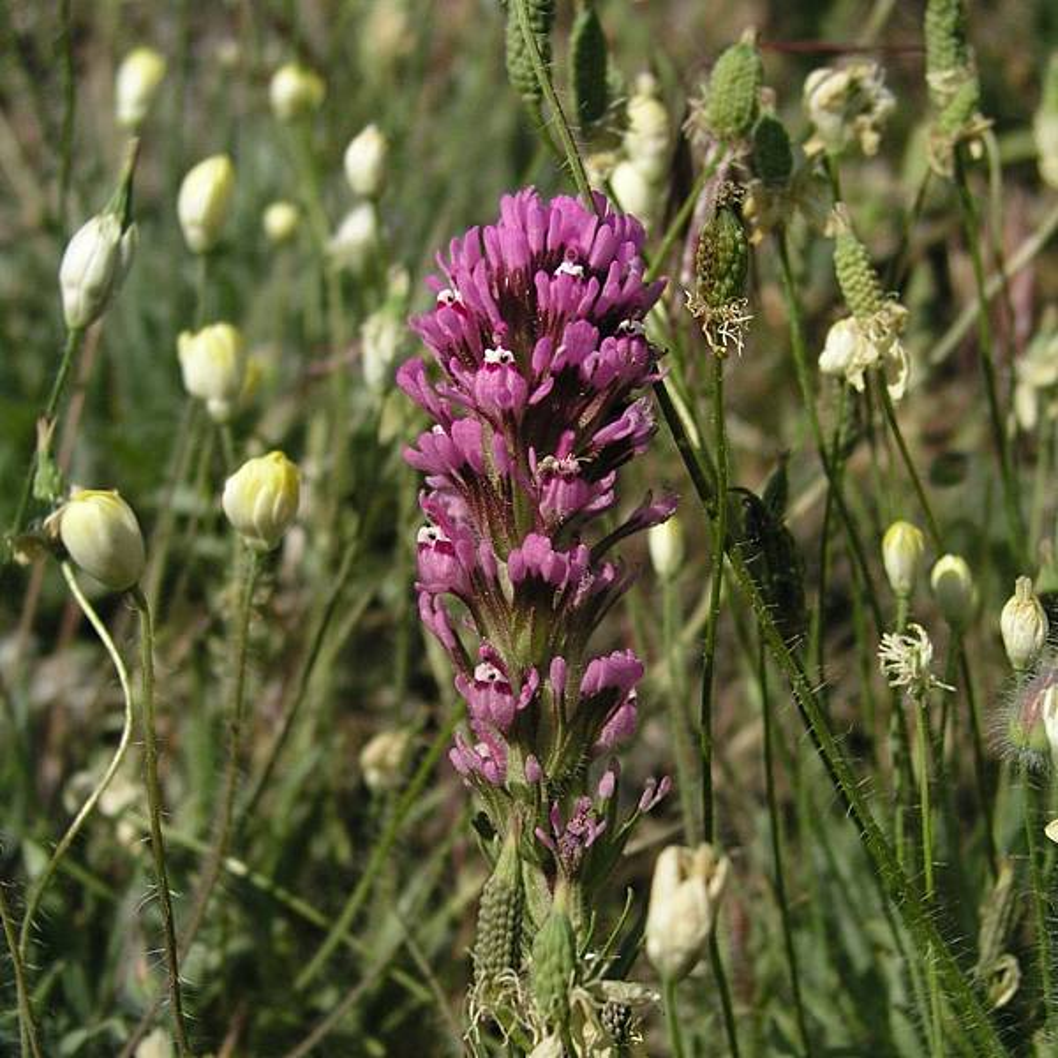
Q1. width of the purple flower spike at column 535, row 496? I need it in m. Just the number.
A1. 0.026

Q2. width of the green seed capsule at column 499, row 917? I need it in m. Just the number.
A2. 0.004

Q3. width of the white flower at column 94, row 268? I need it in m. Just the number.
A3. 0.008

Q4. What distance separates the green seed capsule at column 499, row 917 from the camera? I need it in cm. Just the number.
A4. 23.8

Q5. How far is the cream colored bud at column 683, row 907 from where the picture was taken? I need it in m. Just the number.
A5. 0.227

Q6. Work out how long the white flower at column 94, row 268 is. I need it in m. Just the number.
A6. 0.016

